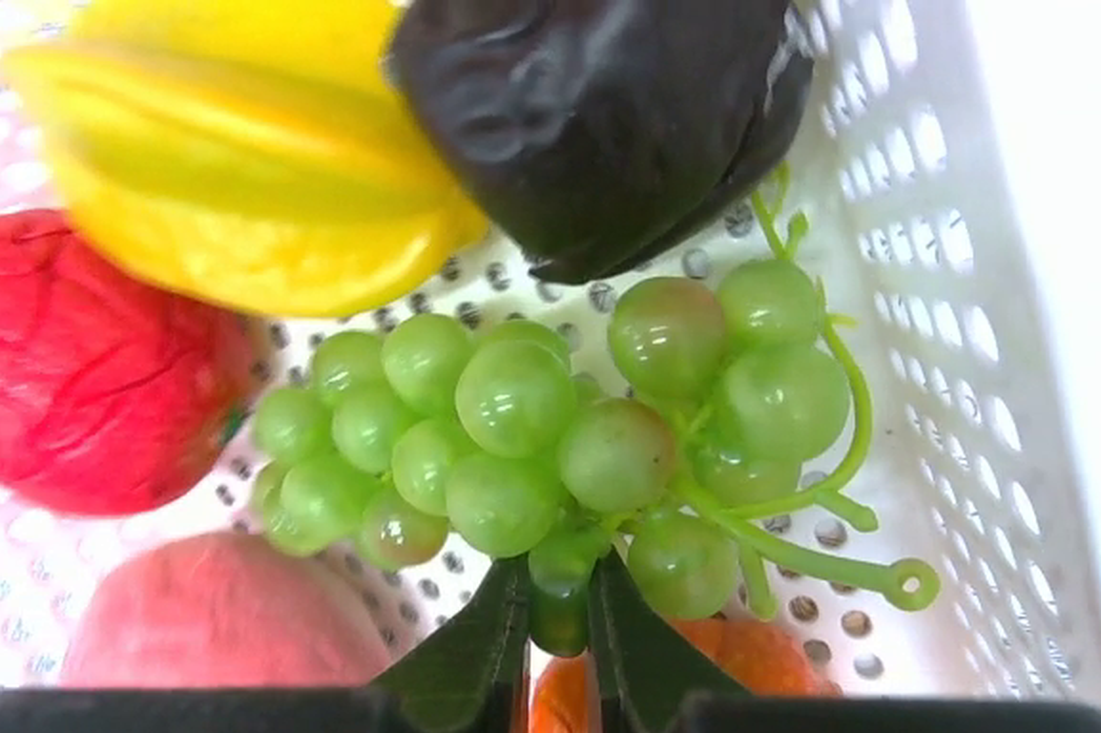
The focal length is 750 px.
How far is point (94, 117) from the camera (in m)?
0.125
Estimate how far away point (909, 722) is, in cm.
3.3
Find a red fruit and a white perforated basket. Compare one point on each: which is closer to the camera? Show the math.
Red fruit: pixel (103, 382), depth ≈ 14.8 cm
White perforated basket: pixel (964, 172), depth ≈ 7.7 cm
Depths: 7.7 < 14.8
Closer: white perforated basket
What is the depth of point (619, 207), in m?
0.108
